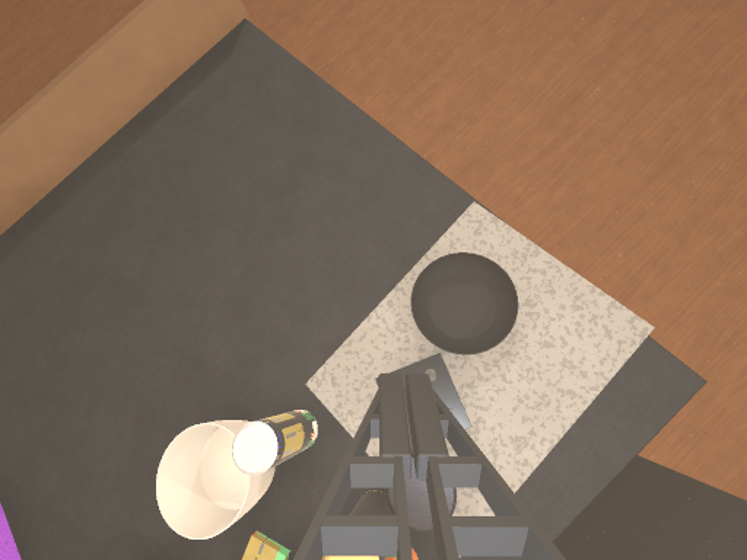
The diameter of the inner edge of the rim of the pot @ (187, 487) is 12.4 centimetres.
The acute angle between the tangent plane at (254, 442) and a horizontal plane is 0°.
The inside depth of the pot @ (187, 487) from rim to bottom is 7.2 centimetres.
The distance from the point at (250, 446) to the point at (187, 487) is 19.1 centimetres.
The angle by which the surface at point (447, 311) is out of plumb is 90°.
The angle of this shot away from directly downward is 19°.
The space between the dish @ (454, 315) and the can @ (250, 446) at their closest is 19.2 centimetres.
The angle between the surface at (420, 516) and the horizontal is 0°.
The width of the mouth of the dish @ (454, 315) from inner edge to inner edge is 13.9 centimetres.
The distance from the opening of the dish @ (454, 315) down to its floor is 2.8 centimetres.
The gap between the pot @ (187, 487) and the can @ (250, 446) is 1.4 centimetres.
